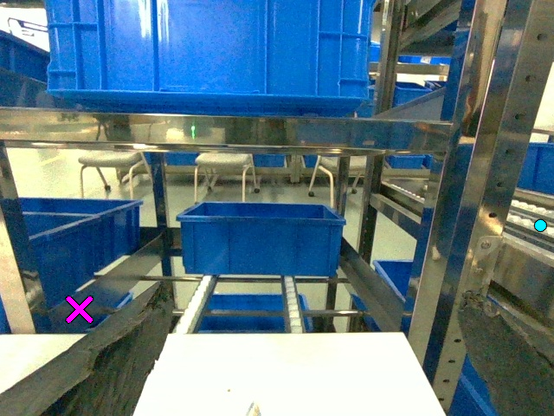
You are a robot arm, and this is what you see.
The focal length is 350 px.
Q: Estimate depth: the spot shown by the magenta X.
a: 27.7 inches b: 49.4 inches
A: a: 27.7 inches
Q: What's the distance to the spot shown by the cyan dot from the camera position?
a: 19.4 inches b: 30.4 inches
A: b: 30.4 inches
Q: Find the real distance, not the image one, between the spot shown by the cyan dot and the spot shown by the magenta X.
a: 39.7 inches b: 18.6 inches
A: a: 39.7 inches
